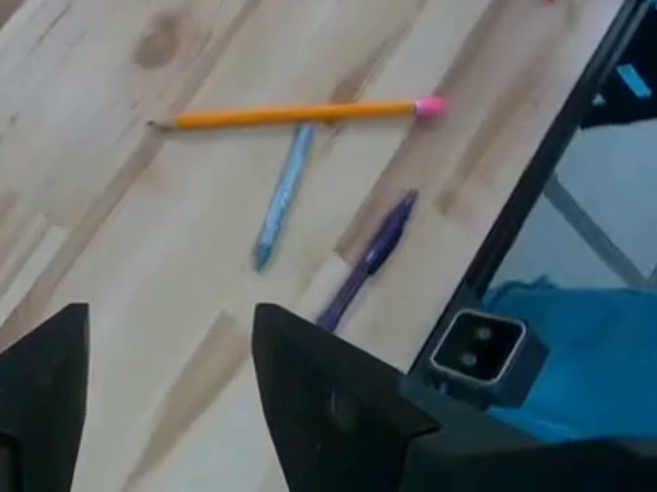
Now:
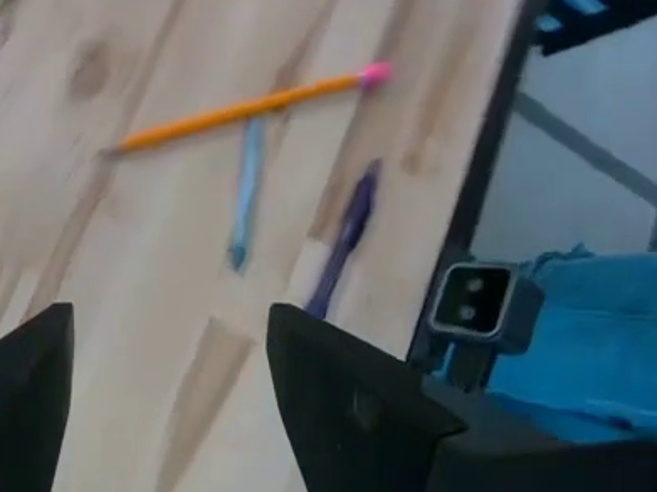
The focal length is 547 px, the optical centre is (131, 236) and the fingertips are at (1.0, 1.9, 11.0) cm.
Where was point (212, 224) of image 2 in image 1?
[244, 221]
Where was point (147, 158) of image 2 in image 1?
[195, 140]
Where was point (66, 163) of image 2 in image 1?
[117, 127]
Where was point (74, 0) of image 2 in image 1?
out of view
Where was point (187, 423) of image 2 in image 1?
[178, 409]
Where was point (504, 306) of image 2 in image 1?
[509, 359]
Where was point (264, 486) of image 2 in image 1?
[243, 478]
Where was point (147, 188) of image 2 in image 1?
[188, 170]
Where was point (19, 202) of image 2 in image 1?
[64, 154]
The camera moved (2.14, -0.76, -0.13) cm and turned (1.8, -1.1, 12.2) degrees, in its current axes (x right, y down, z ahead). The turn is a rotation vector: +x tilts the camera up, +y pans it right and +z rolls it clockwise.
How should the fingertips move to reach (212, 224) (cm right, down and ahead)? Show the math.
In image 1: (244, 221)
Lens distortion: small
With the camera's turn undone = (244, 221) rotated by (-1.8, 1.1, -12.2) degrees = (251, 213)
Parallax in x = 251 − 212 = 39 px
Pixels from centre = 251 − 131 = 120 px
Depth = (focal length × move right − pixels from centre × move ahead) ÷ parallax = (547 × 2.14 − 120 × (-0.13)) ÷ 39 = (1170.58 − (-15.6)) ÷ 39 = 1186.18 ÷ 39 = 30.4 cm
Right of the camera = (x − centre x) × depth ÷ focal length = (212 − 131) × 30.4 ÷ 547 = 4.5 cm
Down from the camera = (y − centre y) × depth ÷ focal length = (224 − 236) × 30.4 ÷ 547 = -0.7 cm
Offset = (right, down, depth) − fingertips = (4.5, -0.7, 30.4) − (1.0, 1.9, 11.0) = (3.5, -2.6, 19.4) cm
Would closing now pinch that exact spot? no
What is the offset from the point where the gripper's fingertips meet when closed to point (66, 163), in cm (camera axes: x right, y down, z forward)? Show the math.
In image 1: (117, 127)
Lens distortion: small
With the camera's turn undone = (117, 127) rotated by (-1.8, 1.1, -12.2) degrees = (107, 149)
Parallax in x = 107 − 66 = 41 px
Pixels from centre = 107 − 131 = -24 px
Depth = (focal length × move right − pixels from centre × move ahead) ÷ parallax = (547 × 2.14 − (-24) × (-0.13)) ÷ 41 = (1170.58 − 3.12) ÷ 41 = 1167.46 ÷ 41 = 28.5 cm
Right of the camera = (x − centre x) × depth ÷ focal length = (66 − 131) × 28.5 ÷ 547 = -3.4 cm
Down from the camera = (y − centre y) × depth ÷ focal length = (163 − 236) × 28.5 ÷ 547 = -3.8 cm
Offset = (right, down, depth) − fingertips = (-3.4, -3.8, 28.5) − (1.0, 1.9, 11.0) = (-4.4, -5.7, 17.5) cm
Would closing now pinch that exact spot? no
